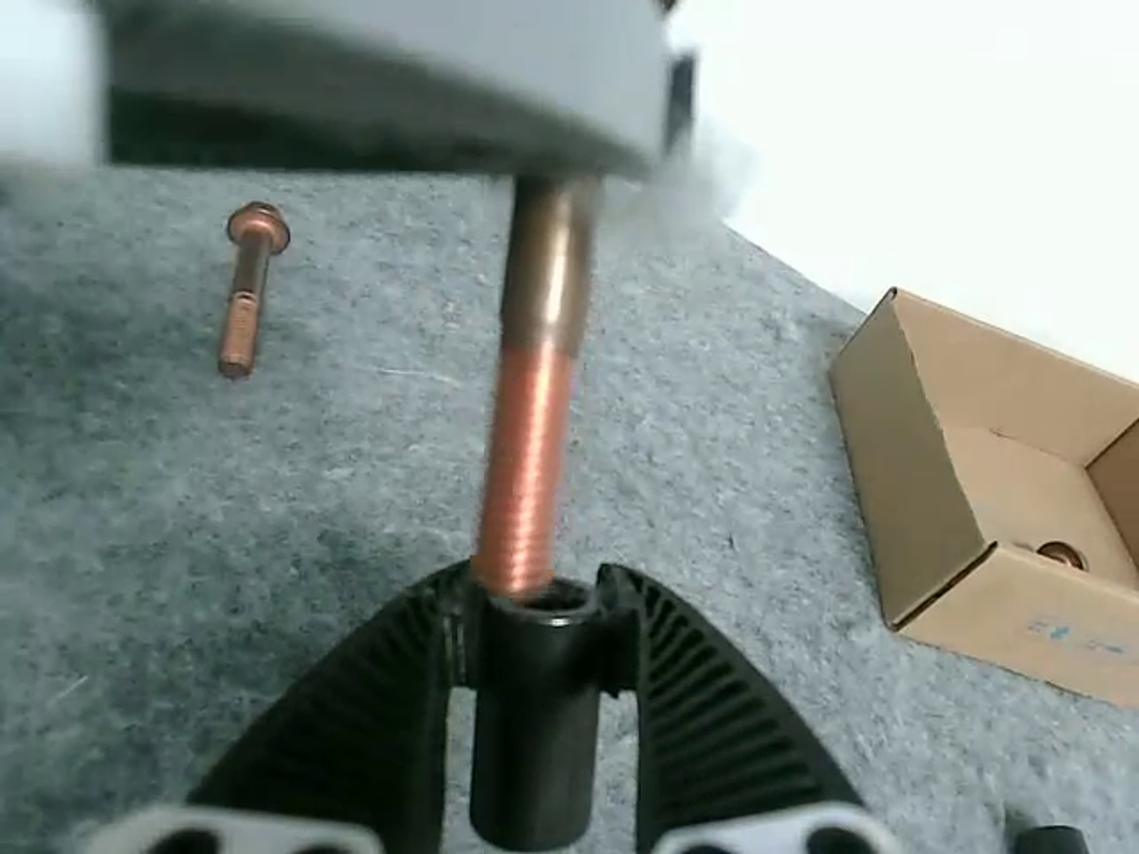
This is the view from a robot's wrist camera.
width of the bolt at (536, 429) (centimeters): 1.0
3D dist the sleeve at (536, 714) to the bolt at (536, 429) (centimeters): 3.9
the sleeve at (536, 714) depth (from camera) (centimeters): 11.1
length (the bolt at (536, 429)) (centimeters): 5.6
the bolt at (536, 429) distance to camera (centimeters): 11.1
